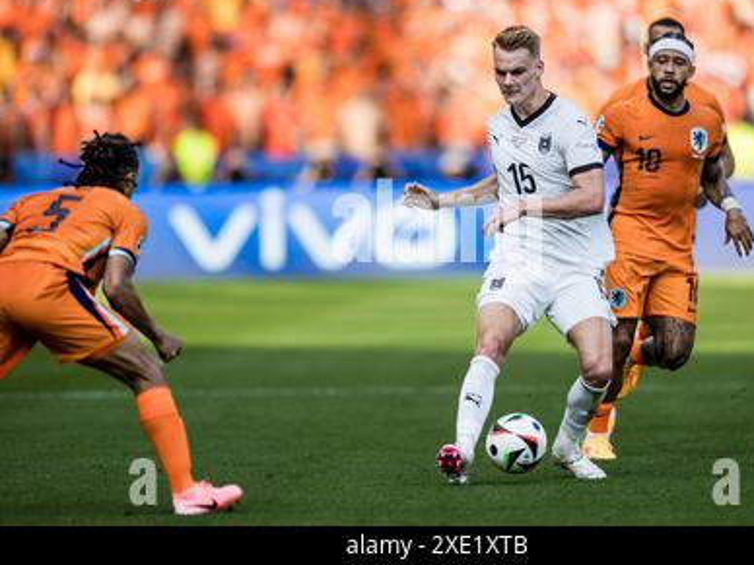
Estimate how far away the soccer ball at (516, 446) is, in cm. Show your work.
Edge pixels: (485, 442), (548, 442)
Real size ≈ 29.2 cm
Apparent size = 548 - 485 = 63 px
Focal length ≈ 3610 px
Distance = focal length * real size / apparent size = 3610 * 29.2 / 63 = 1673.2 cm
